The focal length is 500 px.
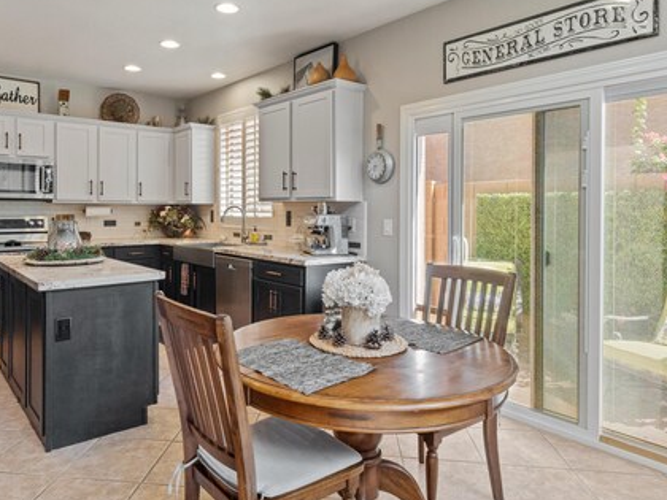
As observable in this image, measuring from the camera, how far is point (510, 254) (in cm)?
337

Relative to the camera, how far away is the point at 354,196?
4163 millimetres

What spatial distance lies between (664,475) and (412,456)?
1.20m

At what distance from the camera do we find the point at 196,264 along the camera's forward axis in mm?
5120

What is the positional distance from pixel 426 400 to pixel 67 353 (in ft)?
6.80

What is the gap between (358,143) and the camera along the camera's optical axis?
4141mm

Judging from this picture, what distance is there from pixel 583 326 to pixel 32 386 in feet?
10.4

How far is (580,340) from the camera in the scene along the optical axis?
3.08 metres

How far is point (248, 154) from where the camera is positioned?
5353 millimetres

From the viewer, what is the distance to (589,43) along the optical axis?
115 inches

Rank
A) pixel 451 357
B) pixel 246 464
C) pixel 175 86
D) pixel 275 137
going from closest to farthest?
pixel 246 464 < pixel 451 357 < pixel 275 137 < pixel 175 86

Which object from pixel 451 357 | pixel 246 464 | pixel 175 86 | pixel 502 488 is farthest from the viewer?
pixel 175 86

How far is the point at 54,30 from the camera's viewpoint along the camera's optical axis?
12.6 ft

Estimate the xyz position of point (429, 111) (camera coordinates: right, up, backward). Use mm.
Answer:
(668, 989, -3680)

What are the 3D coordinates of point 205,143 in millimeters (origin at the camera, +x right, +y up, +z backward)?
(-1533, 1270, -5829)

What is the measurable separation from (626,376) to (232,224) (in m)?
4.03

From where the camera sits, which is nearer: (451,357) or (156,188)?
(451,357)

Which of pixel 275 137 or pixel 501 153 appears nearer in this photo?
pixel 501 153

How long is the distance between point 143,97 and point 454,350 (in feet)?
18.1

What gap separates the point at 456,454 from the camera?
2823 millimetres

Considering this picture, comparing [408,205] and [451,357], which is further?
[408,205]

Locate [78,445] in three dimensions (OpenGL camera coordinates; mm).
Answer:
(-1417, -1084, -2666)

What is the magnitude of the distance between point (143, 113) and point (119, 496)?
16.6 feet
